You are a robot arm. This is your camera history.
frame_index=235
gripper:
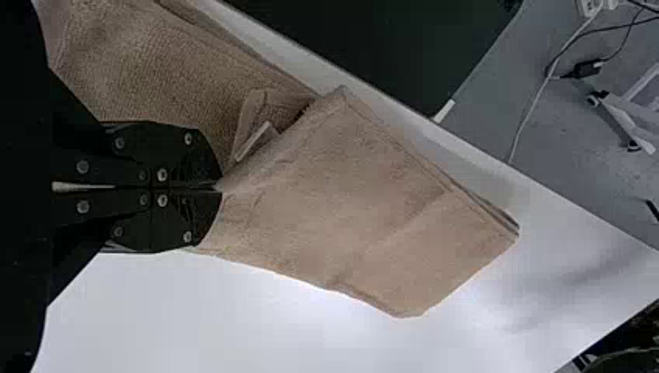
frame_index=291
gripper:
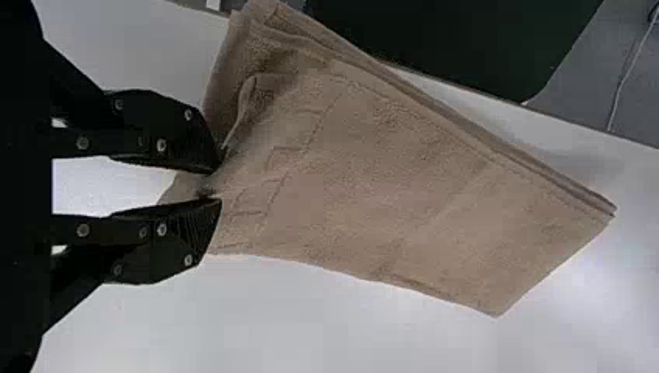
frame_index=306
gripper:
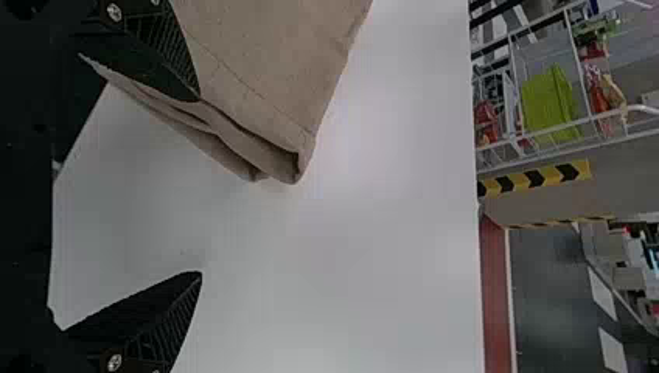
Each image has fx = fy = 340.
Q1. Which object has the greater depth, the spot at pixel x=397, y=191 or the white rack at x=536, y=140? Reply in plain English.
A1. Of the spot at pixel x=397, y=191 and the white rack at x=536, y=140, the one with the larger depth is the white rack at x=536, y=140.

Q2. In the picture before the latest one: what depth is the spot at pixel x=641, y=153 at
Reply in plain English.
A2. Relative to the camera, the spot at pixel x=641, y=153 sits at a depth of 33.2 cm.

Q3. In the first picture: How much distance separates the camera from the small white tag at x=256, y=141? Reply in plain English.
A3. Along the camera's viewing axis, the small white tag at x=256, y=141 is 23.1 cm out.

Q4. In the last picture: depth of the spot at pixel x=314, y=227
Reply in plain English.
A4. The spot at pixel x=314, y=227 has a depth from the camera of 33.9 cm.

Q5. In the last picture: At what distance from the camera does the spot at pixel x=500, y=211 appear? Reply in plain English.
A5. The depth of the spot at pixel x=500, y=211 is 271.6 cm.

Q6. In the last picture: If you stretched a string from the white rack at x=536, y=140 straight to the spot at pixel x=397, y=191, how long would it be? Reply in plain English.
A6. The distance from the white rack at x=536, y=140 to the spot at pixel x=397, y=191 is 156.6 cm.

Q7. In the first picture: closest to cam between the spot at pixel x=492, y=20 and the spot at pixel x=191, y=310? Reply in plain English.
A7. Depth-wise, of the spot at pixel x=492, y=20 and the spot at pixel x=191, y=310, the nearer is the spot at pixel x=191, y=310.

